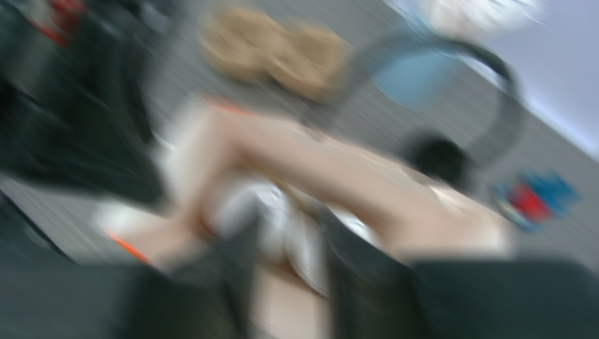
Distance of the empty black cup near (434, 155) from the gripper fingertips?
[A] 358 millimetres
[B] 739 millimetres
A
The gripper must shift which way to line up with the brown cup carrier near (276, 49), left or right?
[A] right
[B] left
B
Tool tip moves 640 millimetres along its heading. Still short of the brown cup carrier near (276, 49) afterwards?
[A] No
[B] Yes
A
